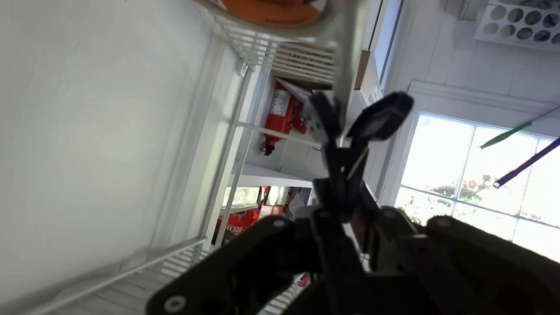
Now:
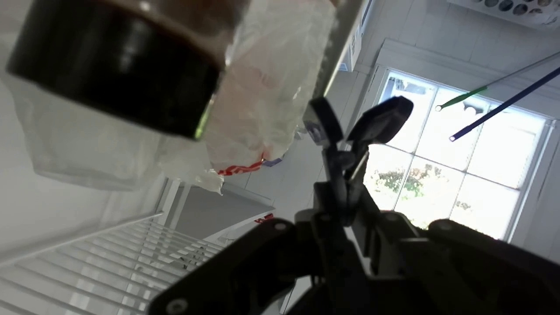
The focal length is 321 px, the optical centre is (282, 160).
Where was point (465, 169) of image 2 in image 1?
[517, 214]
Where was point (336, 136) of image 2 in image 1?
moved
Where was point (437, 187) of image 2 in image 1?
hidden
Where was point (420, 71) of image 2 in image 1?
[453, 112]
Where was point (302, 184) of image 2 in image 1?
hidden
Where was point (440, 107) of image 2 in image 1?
[480, 148]
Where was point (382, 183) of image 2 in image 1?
hidden
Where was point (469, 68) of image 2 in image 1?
[509, 103]
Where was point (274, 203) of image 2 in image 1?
hidden
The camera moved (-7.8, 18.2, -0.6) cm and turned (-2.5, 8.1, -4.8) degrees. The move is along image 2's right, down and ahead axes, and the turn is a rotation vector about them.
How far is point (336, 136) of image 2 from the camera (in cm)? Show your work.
Match in image 1: it moved, so can't triangulate
Depth by eye ≈ 13.4 cm
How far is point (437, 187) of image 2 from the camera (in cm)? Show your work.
Match in image 1: hidden, so can't triangulate
Depth by eye ≈ 143.9 cm
